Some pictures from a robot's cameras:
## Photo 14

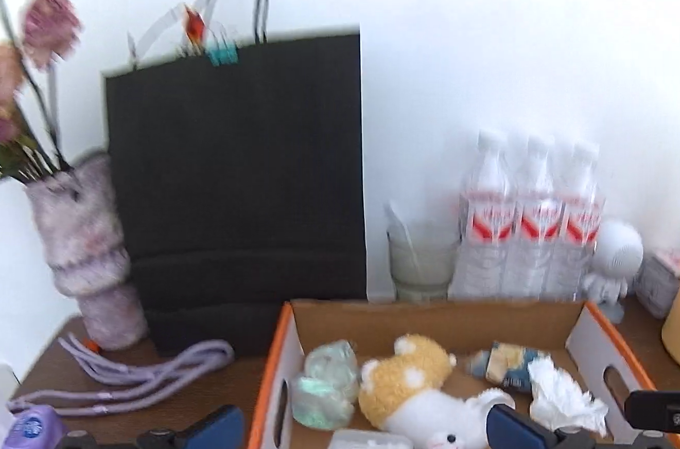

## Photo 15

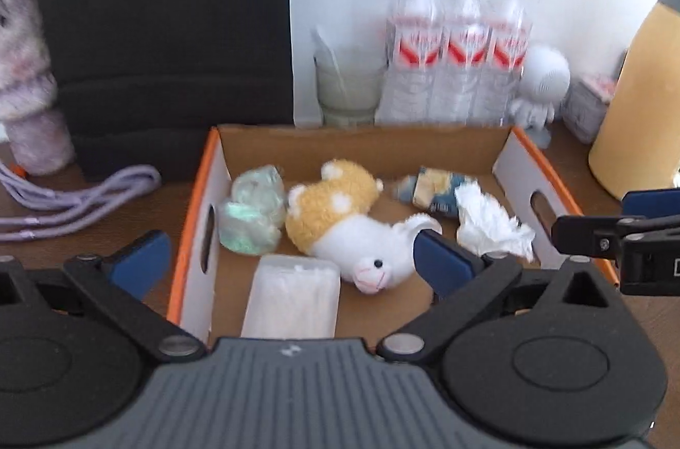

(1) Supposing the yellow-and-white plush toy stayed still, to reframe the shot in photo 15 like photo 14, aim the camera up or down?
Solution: up
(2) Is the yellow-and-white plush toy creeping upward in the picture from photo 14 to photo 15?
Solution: yes
